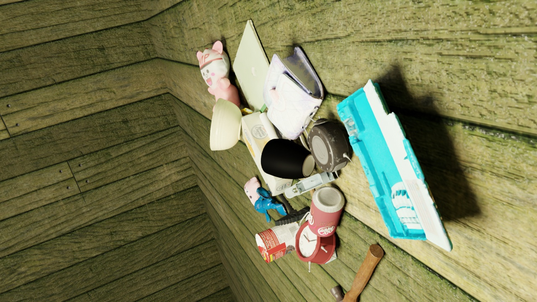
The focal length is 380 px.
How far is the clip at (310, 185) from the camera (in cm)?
80.4
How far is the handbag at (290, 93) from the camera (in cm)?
76.1
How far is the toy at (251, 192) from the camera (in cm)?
131.4
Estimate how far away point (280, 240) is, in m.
1.045
